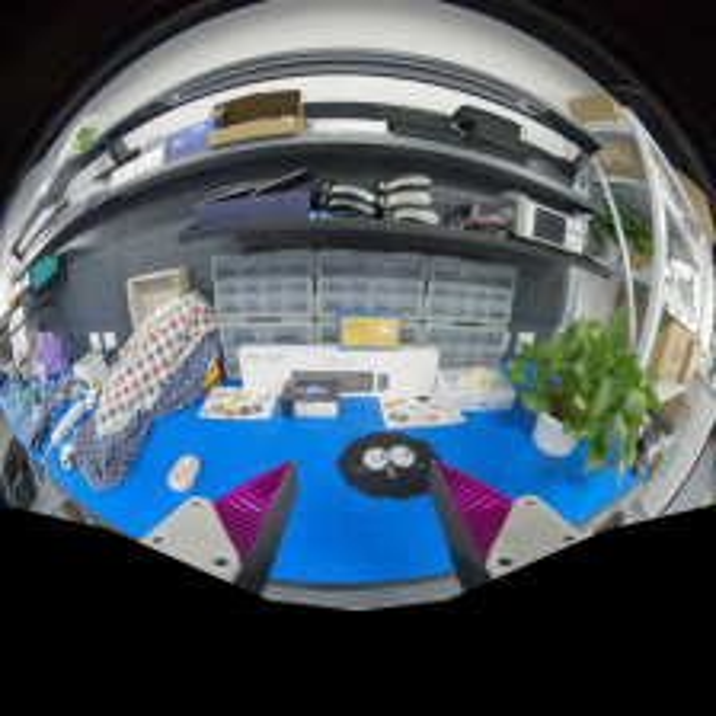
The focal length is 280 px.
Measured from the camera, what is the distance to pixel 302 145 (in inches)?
20.81

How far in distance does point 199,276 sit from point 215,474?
678 mm

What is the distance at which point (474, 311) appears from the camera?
0.75 meters

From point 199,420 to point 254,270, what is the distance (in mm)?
425

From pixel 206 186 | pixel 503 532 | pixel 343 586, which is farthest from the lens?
pixel 206 186

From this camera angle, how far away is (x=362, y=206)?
596 millimetres

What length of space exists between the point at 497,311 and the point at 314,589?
32.33 inches

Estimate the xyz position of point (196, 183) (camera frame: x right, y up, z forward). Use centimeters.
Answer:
(-54.6, 58.4, 68.1)

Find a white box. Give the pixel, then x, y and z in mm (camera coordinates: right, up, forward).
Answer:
[420,365], at (167, -24, 747)

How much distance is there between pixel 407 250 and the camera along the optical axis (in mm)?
830

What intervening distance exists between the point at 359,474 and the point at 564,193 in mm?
943

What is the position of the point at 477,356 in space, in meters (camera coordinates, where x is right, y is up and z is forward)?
(0.371, 0.002, 0.817)

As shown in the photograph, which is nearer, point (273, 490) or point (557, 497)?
point (273, 490)

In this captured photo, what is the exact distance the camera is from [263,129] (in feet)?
1.49

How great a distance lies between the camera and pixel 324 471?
531mm

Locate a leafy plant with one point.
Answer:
[596,391]

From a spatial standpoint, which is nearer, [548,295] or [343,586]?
[343,586]

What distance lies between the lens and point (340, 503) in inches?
18.08

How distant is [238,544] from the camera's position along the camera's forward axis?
73mm
